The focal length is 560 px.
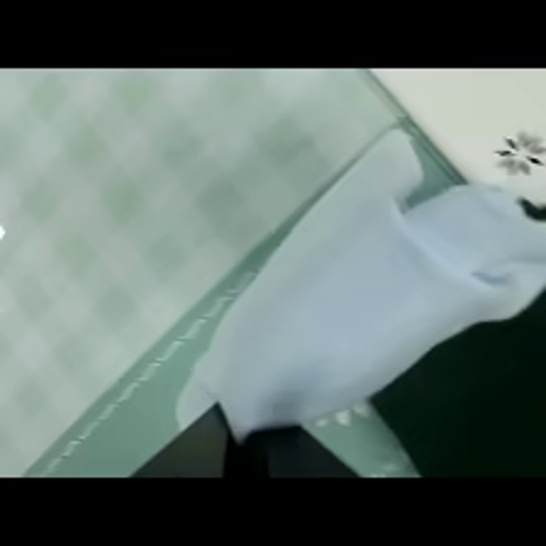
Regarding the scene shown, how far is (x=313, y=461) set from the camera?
144 mm

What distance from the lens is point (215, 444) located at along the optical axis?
0.15m
